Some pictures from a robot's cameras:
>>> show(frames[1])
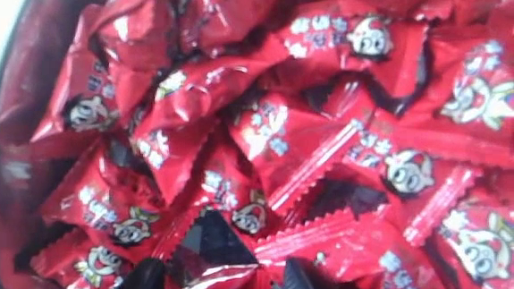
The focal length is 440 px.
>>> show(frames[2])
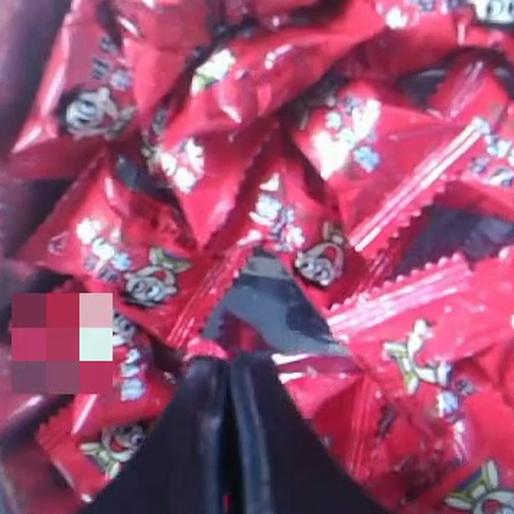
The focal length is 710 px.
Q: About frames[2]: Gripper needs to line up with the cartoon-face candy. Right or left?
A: Left
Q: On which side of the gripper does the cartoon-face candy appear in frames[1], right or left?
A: Right
